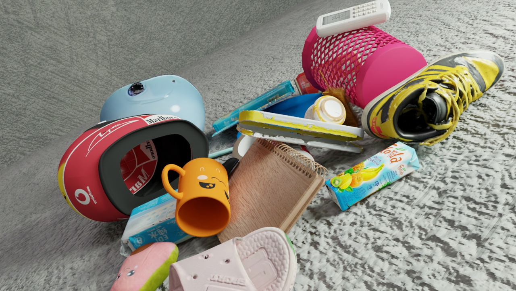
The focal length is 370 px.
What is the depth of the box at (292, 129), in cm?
59.3
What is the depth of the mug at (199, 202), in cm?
55.1
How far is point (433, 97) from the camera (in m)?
0.508
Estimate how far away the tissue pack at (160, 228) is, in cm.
62.0
